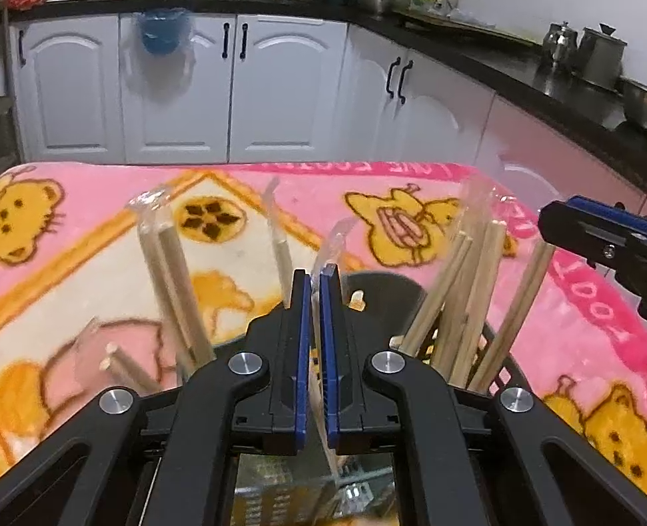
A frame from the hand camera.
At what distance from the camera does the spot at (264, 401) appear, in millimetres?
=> 78 mm
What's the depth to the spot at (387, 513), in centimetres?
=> 24.6 cm
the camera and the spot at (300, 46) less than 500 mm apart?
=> No
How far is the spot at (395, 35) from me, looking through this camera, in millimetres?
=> 1005 mm
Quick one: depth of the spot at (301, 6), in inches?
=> 48.0 in
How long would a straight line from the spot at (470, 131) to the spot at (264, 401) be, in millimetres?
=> 865 mm
